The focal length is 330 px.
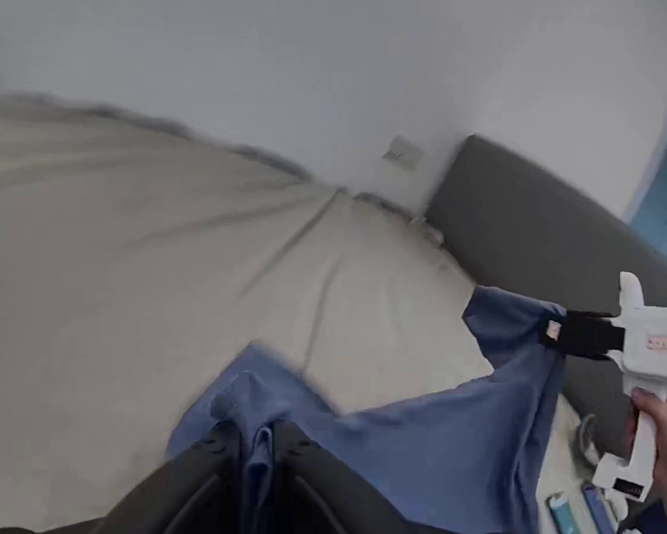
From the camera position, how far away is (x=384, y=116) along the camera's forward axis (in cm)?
132.2

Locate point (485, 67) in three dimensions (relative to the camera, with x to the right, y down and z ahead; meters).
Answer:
(0.745, -0.903, 1.298)

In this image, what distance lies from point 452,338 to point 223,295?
53.9 cm

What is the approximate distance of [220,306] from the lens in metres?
0.458

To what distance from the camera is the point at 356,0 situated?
101.6cm

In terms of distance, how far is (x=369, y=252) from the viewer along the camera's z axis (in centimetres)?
93.5

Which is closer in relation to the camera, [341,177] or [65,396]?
[65,396]

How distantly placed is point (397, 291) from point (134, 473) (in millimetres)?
683

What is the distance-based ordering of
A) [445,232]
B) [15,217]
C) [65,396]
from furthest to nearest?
[445,232] > [15,217] > [65,396]

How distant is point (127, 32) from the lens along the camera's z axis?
2.726ft

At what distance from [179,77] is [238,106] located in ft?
0.814

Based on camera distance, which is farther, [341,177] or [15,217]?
[341,177]

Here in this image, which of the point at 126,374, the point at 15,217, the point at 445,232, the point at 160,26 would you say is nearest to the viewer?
the point at 126,374

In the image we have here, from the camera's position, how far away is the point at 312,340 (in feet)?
1.642

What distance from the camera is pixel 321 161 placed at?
4.453 ft

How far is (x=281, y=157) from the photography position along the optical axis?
4.258ft

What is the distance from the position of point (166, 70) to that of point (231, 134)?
1.173ft

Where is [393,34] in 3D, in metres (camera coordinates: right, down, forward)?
(0.285, -0.912, 1.128)

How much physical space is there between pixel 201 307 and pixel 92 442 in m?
0.245

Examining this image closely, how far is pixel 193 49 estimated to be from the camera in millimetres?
957

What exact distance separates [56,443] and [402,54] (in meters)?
1.521

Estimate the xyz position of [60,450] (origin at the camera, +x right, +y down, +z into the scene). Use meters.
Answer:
(-0.229, 0.163, 0.192)

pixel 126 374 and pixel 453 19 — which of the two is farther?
pixel 453 19
